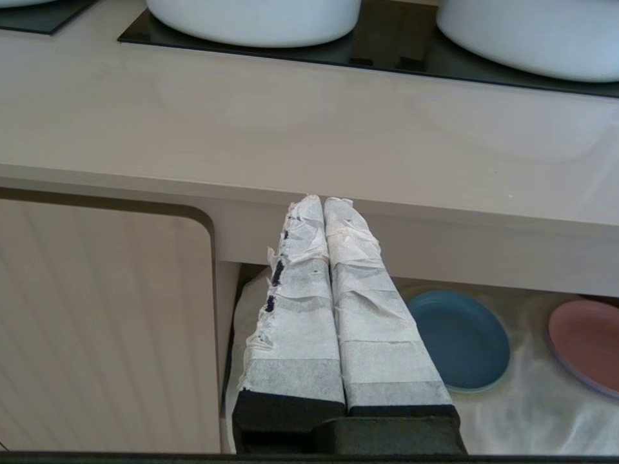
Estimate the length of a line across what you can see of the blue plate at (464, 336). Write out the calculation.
True size: about 18.4 cm
Edge pixels: (441, 290), (489, 386)
Size in pixels = sqrt((489 - 441)^2 + (386 - 290)^2) = 107 px
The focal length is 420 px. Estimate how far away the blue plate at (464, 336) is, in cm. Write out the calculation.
Distance = focal length * true size / size in pixels = 420 * 18.4 / 107 = 72.2 cm
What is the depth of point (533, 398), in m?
0.71
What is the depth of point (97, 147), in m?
0.36
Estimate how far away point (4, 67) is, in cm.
45.2
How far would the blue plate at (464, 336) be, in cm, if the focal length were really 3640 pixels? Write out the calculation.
Distance = focal length * true size / size in pixels = 3640 * 18.4 / 107 = 625.9 cm
